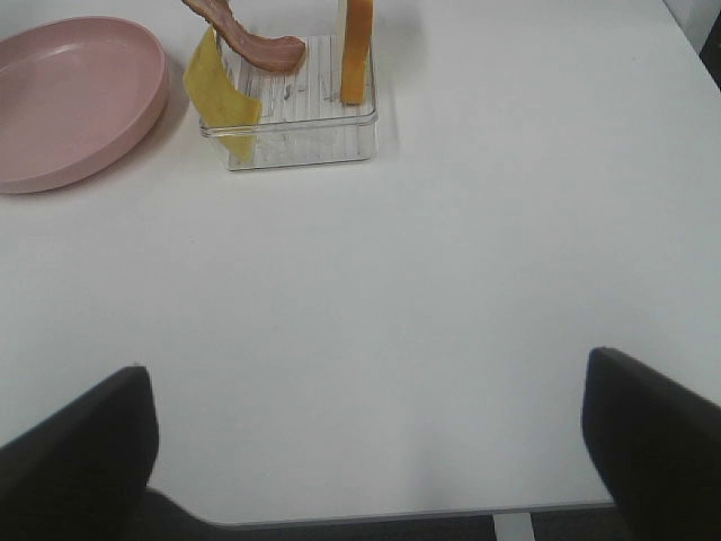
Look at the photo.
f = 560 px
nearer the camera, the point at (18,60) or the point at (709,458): the point at (709,458)
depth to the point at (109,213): 43 centimetres
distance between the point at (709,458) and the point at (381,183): 36 centimetres
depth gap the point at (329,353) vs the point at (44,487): 27 centimetres
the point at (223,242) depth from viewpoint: 41 centimetres
